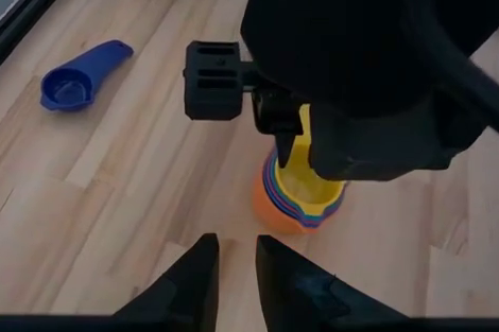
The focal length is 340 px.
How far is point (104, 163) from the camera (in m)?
0.36
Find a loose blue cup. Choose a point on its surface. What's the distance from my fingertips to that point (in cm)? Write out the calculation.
Where the fingertips would meet: at (244, 254), depth: about 11.0 cm
Loose blue cup: at (81, 77), depth: about 37.7 cm
Forward = object depth - fingertip depth = 37.7 - 11.0 = 26.7 cm
Right of the fingertips: about -15.5 cm
Down from the fingertips: about -14.7 cm
Distance = sqrt(forward^2 + right^2 + down^2) = sqrt(26.7^2 + (-15.5)^2 + (-14.7)^2) = 34.2 cm
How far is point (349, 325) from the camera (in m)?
0.06
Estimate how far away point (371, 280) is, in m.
0.36
